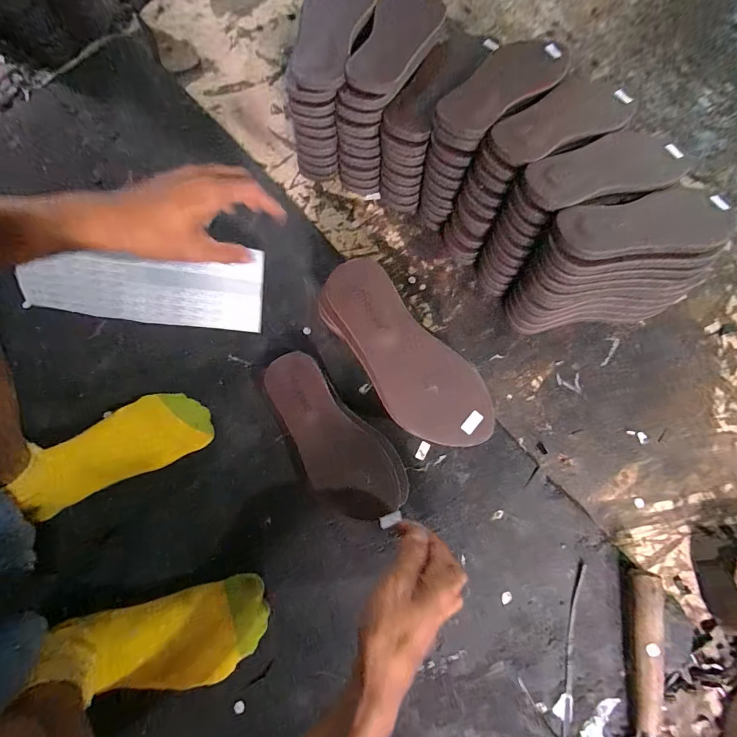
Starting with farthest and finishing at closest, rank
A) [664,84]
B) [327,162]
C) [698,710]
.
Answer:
[664,84] > [327,162] > [698,710]

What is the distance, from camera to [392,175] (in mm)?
565

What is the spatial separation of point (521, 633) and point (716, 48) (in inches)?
43.46

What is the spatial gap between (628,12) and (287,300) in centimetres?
90.8

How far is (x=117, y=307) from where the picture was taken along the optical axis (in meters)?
0.498

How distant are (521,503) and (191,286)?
52.0 cm

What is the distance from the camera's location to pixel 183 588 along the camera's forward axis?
17.14 inches

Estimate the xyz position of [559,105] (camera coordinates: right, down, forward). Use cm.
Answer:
(24.8, -34.1, 48.9)

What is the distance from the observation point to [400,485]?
0.475 meters

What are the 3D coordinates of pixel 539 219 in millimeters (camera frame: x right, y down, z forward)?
(201, -175, 441)

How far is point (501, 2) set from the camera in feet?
2.535

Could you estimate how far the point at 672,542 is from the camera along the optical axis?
455 mm

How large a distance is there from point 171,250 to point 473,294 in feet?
1.332

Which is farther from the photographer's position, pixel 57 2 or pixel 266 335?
pixel 57 2

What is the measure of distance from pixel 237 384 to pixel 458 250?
1.244 ft

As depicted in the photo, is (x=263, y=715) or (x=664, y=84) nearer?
(x=263, y=715)

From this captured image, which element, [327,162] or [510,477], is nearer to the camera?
[510,477]

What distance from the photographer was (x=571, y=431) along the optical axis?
49.9 cm

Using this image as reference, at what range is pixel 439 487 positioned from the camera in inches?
18.55

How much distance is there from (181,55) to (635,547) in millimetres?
1081

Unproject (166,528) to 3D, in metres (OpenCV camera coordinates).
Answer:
(-0.241, 0.192, 0.445)

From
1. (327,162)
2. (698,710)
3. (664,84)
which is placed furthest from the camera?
(664,84)

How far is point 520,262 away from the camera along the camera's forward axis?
0.497 metres
